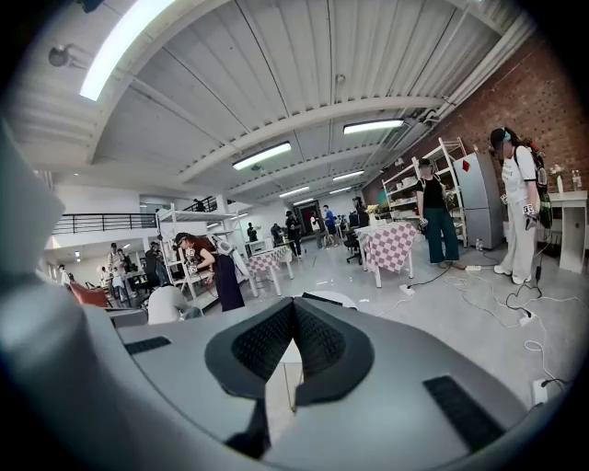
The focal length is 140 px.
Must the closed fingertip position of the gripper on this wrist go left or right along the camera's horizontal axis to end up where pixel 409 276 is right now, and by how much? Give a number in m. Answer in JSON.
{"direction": "right", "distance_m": 1.603}

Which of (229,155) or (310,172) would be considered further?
(310,172)

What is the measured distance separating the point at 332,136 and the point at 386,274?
9.981 ft

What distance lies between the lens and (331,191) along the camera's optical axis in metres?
4.977

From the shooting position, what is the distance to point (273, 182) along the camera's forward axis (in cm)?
457.6

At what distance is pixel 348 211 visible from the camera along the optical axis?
5103 mm

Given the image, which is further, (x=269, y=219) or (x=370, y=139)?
(x=269, y=219)

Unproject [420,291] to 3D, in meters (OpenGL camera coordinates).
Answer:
(1.459, -0.683, -1.227)

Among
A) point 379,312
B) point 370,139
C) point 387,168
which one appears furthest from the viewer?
point 387,168

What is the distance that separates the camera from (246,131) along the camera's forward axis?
6.521 feet

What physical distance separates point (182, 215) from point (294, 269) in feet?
9.159

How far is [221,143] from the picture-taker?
2.101 meters

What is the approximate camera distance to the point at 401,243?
4.955ft

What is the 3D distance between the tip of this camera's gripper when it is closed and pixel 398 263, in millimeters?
1991

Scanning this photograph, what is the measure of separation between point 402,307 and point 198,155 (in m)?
3.870

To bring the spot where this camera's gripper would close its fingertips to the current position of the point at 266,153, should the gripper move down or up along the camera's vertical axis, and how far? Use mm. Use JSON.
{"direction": "up", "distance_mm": 1474}

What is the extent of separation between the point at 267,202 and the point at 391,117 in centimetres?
451.3

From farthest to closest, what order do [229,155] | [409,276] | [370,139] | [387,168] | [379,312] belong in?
1. [387,168]
2. [370,139]
3. [229,155]
4. [409,276]
5. [379,312]

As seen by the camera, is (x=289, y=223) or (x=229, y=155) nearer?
(x=229, y=155)

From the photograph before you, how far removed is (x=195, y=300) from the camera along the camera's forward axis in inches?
73.79

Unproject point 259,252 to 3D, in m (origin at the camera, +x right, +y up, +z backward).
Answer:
(-0.673, -0.369, -2.529)

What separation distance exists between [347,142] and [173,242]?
4402mm

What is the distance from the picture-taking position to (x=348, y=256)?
345.1 centimetres

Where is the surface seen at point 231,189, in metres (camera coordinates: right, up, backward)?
(-2.131, 1.435, -4.304)

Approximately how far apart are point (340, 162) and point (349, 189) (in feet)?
3.722

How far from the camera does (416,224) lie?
3224 millimetres

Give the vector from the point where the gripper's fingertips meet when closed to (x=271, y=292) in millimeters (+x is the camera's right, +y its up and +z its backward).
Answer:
(-423, -1066, -2332)
